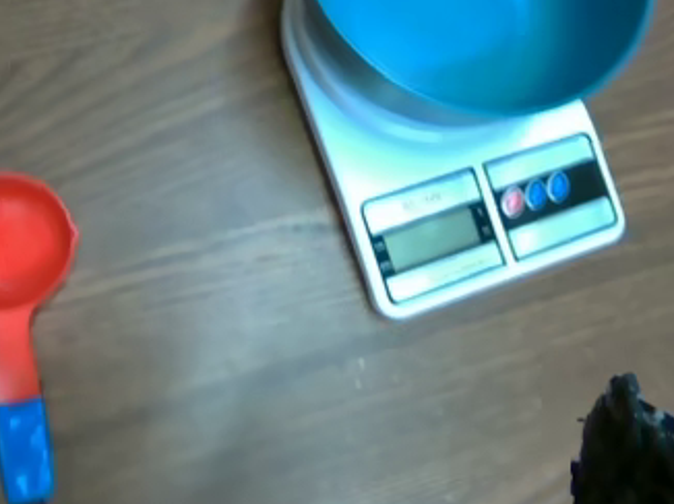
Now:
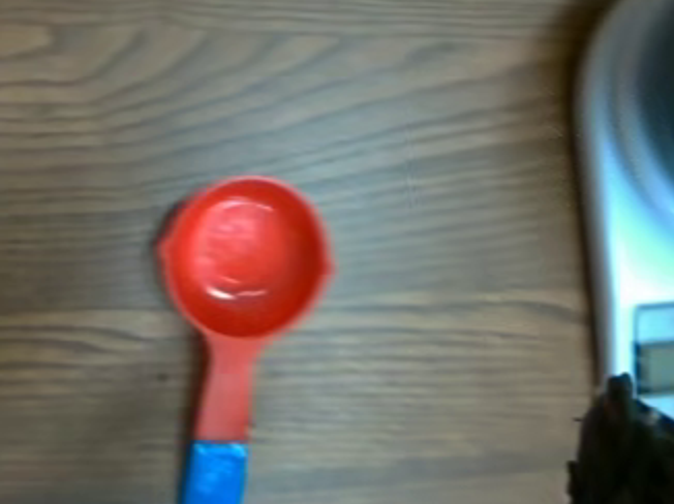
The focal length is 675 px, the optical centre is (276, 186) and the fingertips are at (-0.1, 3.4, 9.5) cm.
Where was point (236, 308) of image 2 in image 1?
[4, 287]
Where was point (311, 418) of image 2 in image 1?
[108, 370]
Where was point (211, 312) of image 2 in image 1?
out of view
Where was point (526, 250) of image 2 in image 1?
[272, 184]
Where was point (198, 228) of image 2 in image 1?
out of view
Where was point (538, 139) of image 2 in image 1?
[261, 91]
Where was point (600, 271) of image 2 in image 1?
[334, 183]
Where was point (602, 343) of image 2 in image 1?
[354, 243]
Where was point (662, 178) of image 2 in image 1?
[350, 94]
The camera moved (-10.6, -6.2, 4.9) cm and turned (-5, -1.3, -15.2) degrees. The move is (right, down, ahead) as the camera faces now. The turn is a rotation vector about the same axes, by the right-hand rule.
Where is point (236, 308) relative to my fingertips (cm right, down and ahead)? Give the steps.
In image 1: (4, 287)
Lens distortion: small
Without the rotation = (4, 287) rotated by (5, 1.3, 15.2) degrees = (14, 156)
Parallax in x = 14 − 236 = -222 px
Pixels from centre = 14 − 276 = -262 px
Depth = (focal length × move right − pixels from centre × move ahead) / parallax = (675 × (-10.6) − (-262) × 4.9) / (-222) = (-7155 − (-1283.8)) / (-222) = -5871.2 / (-222) = 26.4 cm
Right of the camera = (x − centre x) × depth / focal length = (236 − 276) × 26.4 / 675 = -1.6 cm
Down from the camera = (y − centre y) × depth / focal length = (308 − 186) × 26.4 / 675 = 4.8 cm
Offset = (right, down, depth) − fingertips = (-1.6, 4.8, 26.4) − (-0.1, 3.4, 9.5) = (-1.5, 1.4, 16.9) cm
Would closing now pinch that exact spot? no
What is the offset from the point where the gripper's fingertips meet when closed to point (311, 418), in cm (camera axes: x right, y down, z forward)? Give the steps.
In image 1: (108, 370)
Lens distortion: small
Without the rotation = (108, 370) rotated by (5, 1.3, 15.2) degrees = (93, 261)
Parallax in x = 93 − 311 = -218 px
Pixels from centre = 93 − 276 = -183 px
Depth = (focal length × move right − pixels from centre × move ahead) / parallax = (675 × (-10.6) − (-183) × 4.9) / (-218) = (-7155 − (-896.7)) / (-218) = -6258.3 / (-218) = 28.7 cm
Right of the camera = (x − centre x) × depth / focal length = (311 − 276) × 28.7 / 675 = 1.5 cm
Down from the camera = (y − centre y) × depth / focal length = (418 − 186) × 28.7 / 675 = 9.9 cm
Offset = (right, down, depth) − fingertips = (1.5, 9.9, 28.7) − (-0.1, 3.4, 9.5) = (1.6, 6.5, 19.2) cm
Would closing now pinch that exact spot? no
